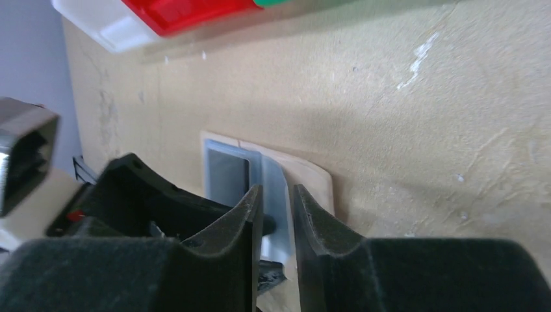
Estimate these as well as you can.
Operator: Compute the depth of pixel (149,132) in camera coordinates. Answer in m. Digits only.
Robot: 0.362
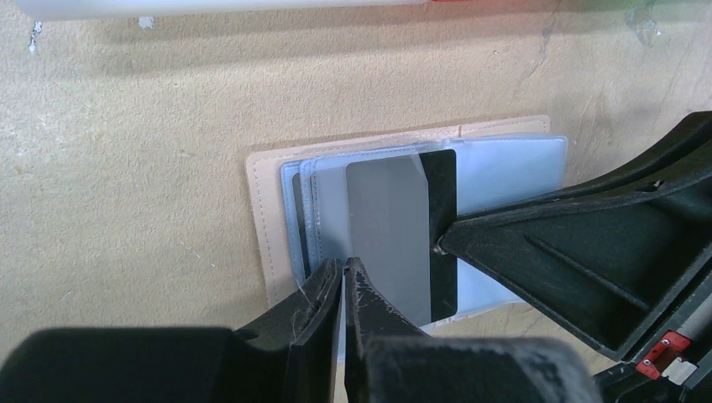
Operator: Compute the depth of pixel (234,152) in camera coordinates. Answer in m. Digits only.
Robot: 0.139
